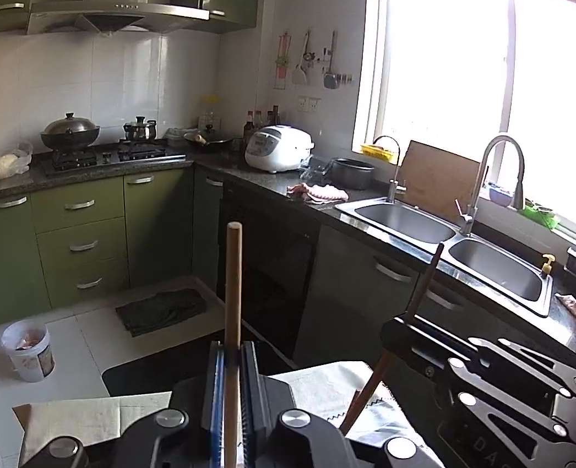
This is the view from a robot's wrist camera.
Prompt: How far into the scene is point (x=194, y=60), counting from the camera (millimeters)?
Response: I'd say 2091 millimeters.

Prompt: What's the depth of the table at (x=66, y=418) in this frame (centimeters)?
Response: Depth: 37.7 centimeters.

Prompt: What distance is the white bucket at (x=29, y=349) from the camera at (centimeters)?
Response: The depth is 104.7 centimeters.

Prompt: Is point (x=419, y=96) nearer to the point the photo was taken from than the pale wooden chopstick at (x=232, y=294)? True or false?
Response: false

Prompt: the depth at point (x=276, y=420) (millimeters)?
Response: Estimated at 76 millimeters.

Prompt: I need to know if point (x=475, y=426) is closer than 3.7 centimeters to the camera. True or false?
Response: false

